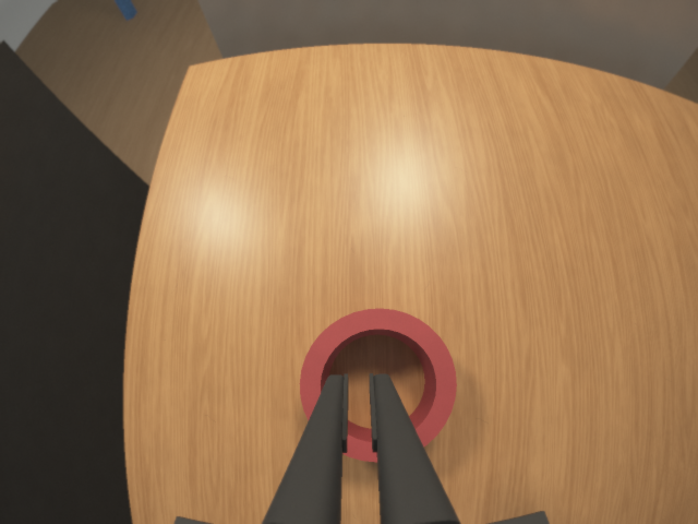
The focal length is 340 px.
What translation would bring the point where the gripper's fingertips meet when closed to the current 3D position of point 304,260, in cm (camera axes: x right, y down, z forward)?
(-4.1, -4.7, 16.4)

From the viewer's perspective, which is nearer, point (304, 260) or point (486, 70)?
point (304, 260)

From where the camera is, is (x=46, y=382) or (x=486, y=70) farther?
(x=46, y=382)

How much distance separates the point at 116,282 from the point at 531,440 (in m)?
0.727

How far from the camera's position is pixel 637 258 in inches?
10.66

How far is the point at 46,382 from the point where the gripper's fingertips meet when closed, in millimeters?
563

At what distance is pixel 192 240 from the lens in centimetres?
30.2

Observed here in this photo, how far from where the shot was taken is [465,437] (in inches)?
9.44

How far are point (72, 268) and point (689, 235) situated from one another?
3.021ft

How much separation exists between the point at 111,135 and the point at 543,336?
214.5cm

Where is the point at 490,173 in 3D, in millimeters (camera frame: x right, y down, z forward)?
(136, -86, 305)

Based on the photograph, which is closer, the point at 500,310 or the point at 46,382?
the point at 500,310

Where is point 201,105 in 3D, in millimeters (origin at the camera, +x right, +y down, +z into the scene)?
(-176, -186, 353)

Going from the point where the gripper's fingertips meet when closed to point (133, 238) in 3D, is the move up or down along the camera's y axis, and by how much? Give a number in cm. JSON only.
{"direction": "up", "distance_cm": 9.7}

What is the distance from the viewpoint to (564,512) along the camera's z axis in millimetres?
208

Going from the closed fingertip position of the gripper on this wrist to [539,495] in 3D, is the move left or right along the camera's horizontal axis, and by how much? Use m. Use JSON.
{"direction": "right", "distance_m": 0.161}

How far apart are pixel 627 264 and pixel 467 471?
10.03 inches

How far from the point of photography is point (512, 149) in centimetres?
31.2

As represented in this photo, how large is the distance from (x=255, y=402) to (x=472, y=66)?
42.7 centimetres

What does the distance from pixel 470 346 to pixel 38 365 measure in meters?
0.597

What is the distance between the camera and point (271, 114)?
33.9 centimetres

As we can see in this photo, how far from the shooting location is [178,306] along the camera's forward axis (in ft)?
0.931

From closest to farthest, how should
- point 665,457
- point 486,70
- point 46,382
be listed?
point 665,457, point 486,70, point 46,382

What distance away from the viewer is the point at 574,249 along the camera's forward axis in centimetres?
27.8

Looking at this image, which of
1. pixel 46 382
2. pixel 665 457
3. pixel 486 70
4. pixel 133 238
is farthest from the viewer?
pixel 133 238

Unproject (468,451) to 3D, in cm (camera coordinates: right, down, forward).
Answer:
(9.6, 15.2, 23.6)

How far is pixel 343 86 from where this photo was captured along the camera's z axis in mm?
345
